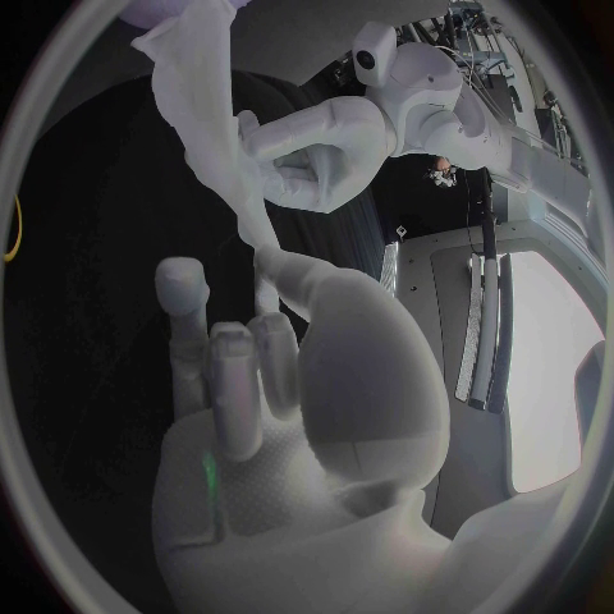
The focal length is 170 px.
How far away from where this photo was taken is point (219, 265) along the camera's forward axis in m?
0.57

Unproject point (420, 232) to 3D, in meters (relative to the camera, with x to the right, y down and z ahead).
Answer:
(1.824, -0.920, 2.207)

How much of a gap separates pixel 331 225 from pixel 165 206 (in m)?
1.13

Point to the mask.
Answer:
[211,115]

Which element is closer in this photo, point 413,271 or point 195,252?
point 195,252

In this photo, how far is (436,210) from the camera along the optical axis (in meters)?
1.90

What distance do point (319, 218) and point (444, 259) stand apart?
70.12 inches

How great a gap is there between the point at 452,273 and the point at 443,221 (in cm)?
85.5

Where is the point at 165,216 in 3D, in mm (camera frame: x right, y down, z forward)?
(-415, -218, 400)

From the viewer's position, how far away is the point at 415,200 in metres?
2.00

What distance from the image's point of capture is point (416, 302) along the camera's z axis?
1.67 meters

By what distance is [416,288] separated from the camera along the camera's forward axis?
5.825 feet

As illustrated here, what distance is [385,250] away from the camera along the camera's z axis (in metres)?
2.56

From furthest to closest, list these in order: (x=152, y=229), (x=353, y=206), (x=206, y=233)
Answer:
(x=353, y=206) → (x=206, y=233) → (x=152, y=229)

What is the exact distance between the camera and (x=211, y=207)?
1.744ft

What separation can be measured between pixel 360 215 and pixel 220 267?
1.68 metres

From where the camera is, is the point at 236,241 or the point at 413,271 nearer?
the point at 236,241

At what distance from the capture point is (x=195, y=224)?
486mm
